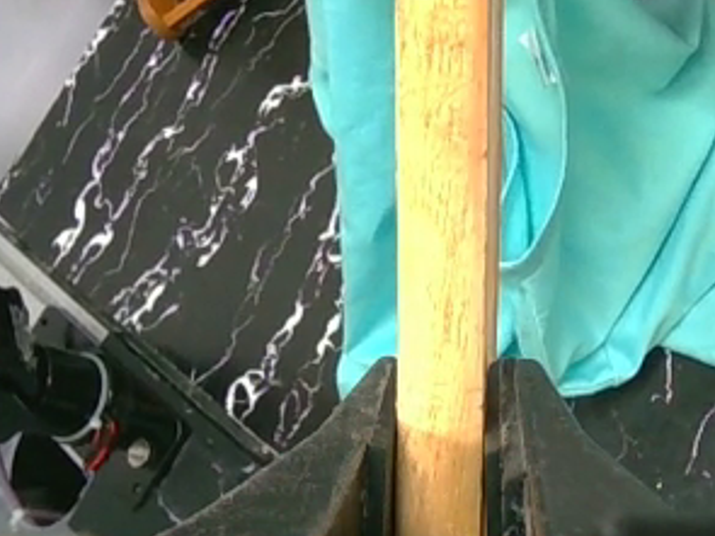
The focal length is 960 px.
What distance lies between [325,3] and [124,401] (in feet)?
1.323

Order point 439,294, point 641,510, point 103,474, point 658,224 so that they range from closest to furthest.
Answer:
point 641,510, point 439,294, point 658,224, point 103,474

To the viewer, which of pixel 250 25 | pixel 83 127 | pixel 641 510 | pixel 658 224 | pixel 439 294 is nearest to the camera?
pixel 641 510

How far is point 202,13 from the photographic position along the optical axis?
2.699 feet

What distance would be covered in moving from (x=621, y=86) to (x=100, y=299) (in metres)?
0.451

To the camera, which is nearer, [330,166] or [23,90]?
[330,166]

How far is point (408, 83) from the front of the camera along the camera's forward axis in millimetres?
108

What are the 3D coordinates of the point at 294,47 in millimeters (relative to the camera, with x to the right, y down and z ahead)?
(-46, -168, 745)

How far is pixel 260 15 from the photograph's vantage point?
2.558ft

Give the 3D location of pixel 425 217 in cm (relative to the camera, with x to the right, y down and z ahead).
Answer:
(0.8, -0.6, 11.0)

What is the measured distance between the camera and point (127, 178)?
2.661 ft

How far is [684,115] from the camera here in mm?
490

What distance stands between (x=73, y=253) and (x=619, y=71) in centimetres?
48.9

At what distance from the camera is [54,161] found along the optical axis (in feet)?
2.874

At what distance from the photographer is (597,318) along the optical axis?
0.489 metres

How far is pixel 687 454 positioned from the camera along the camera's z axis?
0.475m

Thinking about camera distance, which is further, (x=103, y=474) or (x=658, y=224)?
(x=103, y=474)

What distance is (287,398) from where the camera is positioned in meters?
0.641

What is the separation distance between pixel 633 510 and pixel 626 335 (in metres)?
0.423

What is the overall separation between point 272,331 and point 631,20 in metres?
0.315

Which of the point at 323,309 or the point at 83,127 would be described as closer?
the point at 323,309

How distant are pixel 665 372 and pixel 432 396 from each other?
41.7 cm

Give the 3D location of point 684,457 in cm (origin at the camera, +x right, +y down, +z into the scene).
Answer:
(16.9, 9.8, 47.5)
